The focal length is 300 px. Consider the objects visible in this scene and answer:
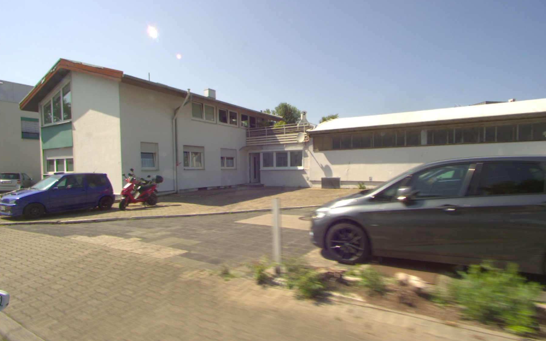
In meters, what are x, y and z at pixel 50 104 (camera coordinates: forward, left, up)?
(17.79, 13.37, 3.81)

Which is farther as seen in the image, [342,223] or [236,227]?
[236,227]

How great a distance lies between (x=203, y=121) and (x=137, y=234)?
12.3m

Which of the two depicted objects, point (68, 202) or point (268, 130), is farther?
point (268, 130)

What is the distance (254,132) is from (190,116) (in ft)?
18.4

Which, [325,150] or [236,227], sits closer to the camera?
[236,227]

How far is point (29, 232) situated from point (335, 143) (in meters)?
16.6

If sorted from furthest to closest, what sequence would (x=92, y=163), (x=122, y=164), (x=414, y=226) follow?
(x=92, y=163)
(x=122, y=164)
(x=414, y=226)

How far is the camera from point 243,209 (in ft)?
34.7

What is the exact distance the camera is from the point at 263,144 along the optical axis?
69.6 feet

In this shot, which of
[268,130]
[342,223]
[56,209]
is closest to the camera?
[342,223]

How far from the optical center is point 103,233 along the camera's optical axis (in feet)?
22.1

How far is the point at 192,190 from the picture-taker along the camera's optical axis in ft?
56.2

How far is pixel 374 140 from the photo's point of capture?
17253 mm

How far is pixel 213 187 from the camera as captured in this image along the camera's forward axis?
1926cm

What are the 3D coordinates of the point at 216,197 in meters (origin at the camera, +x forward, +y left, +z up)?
(14.15, 2.71, -1.23)

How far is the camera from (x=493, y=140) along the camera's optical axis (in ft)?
47.2

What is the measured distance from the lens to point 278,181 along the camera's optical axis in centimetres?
2063

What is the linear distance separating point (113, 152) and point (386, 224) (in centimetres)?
1346

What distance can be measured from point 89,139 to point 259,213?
1071cm

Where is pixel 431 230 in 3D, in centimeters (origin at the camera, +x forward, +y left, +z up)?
(391, -209, -76)

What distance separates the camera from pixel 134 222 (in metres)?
8.38

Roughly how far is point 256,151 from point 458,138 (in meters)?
12.5
